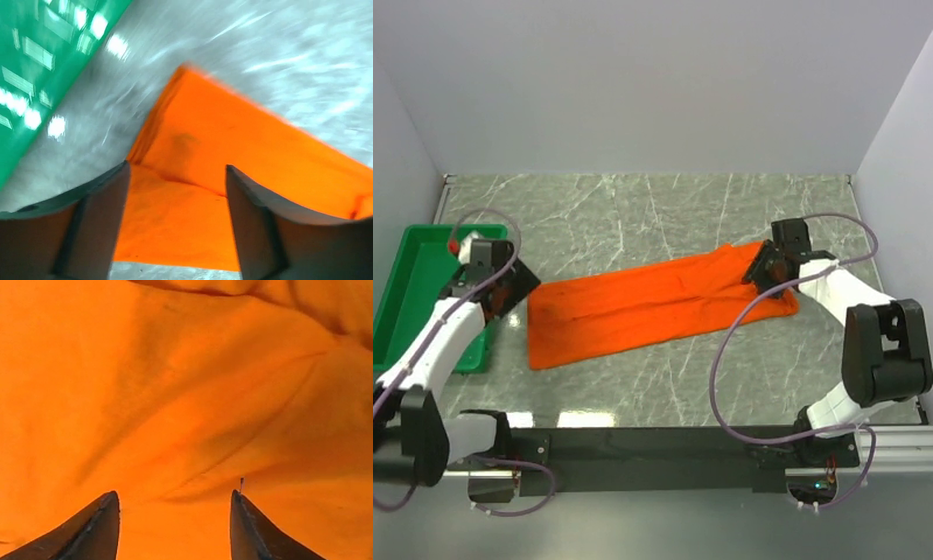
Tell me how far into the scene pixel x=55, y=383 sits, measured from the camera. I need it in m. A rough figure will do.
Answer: roughly 0.19 m
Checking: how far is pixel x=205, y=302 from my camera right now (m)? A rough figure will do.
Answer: roughly 0.15 m
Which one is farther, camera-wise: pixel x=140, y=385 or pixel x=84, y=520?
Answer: pixel x=140, y=385
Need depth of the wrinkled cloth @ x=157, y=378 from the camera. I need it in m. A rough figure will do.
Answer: roughly 0.17 m
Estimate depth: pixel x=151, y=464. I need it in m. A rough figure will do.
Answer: roughly 0.19 m
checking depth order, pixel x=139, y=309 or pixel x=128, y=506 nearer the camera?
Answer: pixel x=139, y=309
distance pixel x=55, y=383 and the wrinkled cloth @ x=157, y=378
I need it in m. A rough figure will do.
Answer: roughly 0.05 m
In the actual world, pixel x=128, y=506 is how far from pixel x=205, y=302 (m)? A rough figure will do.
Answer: roughly 0.10 m
